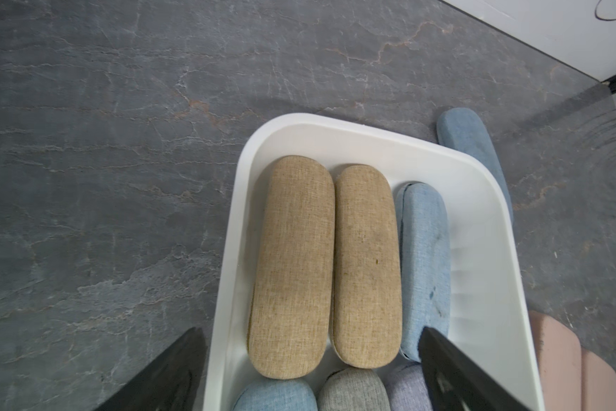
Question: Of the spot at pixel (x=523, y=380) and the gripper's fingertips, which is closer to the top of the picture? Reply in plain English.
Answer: The gripper's fingertips are closer to the top edge than the spot at pixel (x=523, y=380).

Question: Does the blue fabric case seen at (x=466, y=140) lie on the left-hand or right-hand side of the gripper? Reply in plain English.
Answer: With respect to the fingers, the blue fabric case seen at (x=466, y=140) is located on the right.

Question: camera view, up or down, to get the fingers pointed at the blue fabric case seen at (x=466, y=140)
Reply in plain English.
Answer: In the camera picture, the vertical way to aim at the blue fabric case seen at (x=466, y=140) is up.

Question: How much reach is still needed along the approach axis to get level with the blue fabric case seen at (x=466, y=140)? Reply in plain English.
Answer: The along-axis distance from the fingertips to the blue fabric case seen at (x=466, y=140) works out to 0.23 metres.

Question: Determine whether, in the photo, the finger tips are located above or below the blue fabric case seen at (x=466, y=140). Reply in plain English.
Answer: The finger tips appear below the blue fabric case seen at (x=466, y=140) in the photo.

